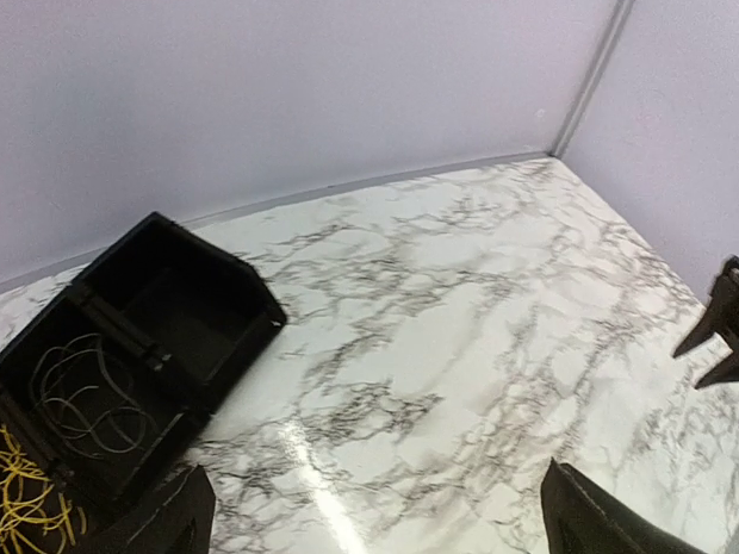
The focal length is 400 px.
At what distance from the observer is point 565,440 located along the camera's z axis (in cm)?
36.7

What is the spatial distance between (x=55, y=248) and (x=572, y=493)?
22.37 inches

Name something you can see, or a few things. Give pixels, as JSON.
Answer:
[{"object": "pale cable", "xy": [91, 403]}]

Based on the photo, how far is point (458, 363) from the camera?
0.414 m

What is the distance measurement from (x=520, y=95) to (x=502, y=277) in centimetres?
36.4

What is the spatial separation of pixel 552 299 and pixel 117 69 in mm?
582

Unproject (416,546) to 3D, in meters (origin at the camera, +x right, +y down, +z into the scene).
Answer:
(0.039, 0.227, 0.286)

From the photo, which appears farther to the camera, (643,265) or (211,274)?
(643,265)

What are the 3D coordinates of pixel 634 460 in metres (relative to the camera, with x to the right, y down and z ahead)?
(0.303, 0.208, 0.357)

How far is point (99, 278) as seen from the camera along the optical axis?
1.085 ft

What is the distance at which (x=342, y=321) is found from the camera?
0.427 meters

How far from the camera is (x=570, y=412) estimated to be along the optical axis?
390 millimetres

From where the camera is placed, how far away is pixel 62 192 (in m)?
0.369

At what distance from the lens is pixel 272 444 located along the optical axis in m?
0.328

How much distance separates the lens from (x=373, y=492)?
0.314 meters

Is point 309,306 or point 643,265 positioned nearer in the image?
point 309,306

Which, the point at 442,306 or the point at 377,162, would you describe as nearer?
the point at 442,306

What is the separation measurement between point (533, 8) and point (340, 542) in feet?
2.387
